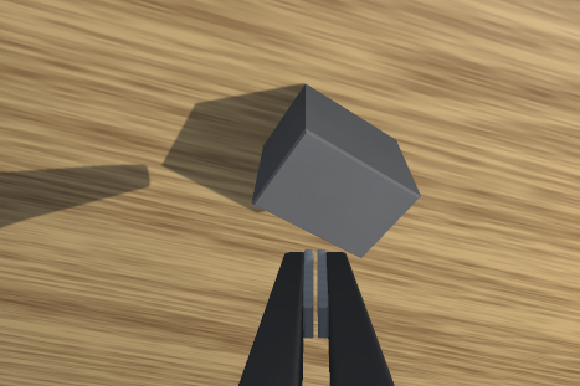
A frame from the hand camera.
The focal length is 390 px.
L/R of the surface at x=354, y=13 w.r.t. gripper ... Right.
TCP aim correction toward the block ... 1 centimeter to the right, 1 centimeter up.
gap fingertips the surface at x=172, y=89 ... 10 centimeters.
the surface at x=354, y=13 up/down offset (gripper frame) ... 6 centimeters up.
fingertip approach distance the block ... 3 centimeters.
